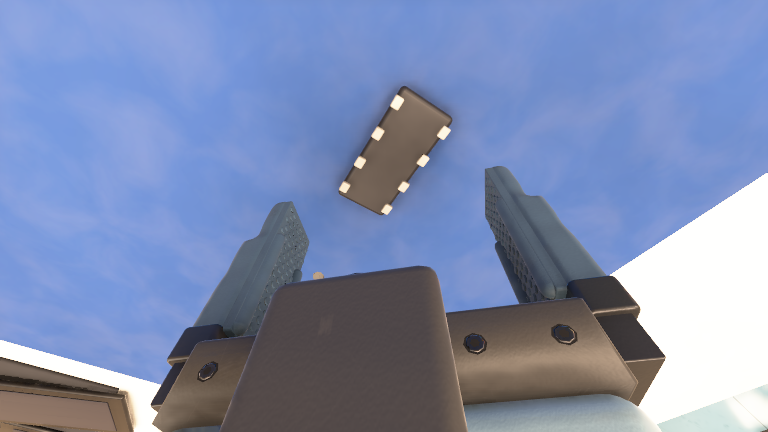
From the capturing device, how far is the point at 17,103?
0.202m

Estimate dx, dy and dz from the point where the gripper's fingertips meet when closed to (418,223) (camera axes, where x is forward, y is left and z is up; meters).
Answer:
(0.095, -0.025, -0.010)

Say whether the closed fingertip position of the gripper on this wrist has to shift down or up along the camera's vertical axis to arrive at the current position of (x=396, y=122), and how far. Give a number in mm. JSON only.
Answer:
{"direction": "up", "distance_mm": 56}

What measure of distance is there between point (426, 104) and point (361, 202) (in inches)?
3.32

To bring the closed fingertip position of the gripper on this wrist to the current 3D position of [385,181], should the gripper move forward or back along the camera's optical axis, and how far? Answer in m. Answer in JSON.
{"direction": "forward", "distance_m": 0.065}

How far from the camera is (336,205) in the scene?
9.63 inches

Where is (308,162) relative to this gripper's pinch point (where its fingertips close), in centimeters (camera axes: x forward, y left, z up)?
(6.6, 5.8, 3.5)

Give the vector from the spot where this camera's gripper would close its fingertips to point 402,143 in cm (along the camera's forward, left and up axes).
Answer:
(4.8, -0.9, 4.5)

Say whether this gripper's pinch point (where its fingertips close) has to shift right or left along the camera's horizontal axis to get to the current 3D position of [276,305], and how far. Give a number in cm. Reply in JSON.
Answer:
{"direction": "left", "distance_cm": 2.2}

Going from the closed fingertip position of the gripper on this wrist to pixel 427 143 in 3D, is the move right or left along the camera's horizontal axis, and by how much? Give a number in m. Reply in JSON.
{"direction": "right", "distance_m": 0.026}

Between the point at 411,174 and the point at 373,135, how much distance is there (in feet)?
0.131

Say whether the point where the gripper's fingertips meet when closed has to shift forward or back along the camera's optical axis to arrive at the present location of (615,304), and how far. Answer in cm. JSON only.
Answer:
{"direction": "back", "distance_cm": 8.4}

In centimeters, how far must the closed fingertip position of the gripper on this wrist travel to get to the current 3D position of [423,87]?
8.7

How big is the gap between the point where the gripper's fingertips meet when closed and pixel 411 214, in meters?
0.093

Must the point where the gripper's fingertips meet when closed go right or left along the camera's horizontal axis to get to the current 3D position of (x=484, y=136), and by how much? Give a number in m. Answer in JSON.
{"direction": "right", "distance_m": 0.066}

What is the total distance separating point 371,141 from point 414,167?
3.5 cm

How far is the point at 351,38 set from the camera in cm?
17.9

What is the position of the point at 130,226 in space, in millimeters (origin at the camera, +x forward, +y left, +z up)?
(259, 213, -9)

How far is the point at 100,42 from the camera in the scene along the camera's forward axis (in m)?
0.182

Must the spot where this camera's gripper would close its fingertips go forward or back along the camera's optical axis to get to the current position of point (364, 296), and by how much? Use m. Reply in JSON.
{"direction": "back", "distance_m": 0.106}
